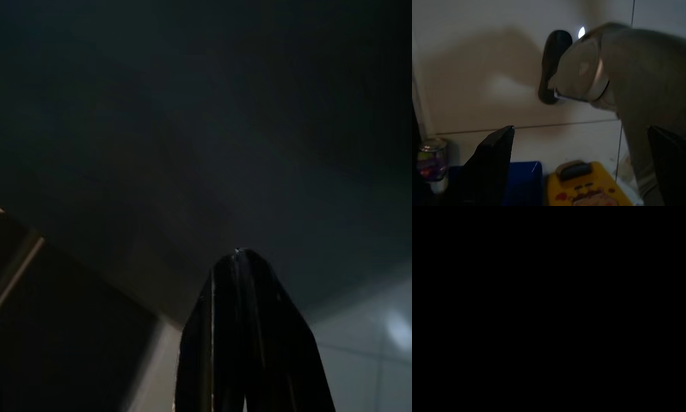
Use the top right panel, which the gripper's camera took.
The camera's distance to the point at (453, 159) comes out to 60cm.
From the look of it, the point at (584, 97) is 26cm from the camera.
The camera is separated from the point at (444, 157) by 55cm.
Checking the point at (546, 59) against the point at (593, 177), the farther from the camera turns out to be the point at (593, 177).
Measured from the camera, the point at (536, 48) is 56cm away.
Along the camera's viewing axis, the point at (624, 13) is 58cm out.
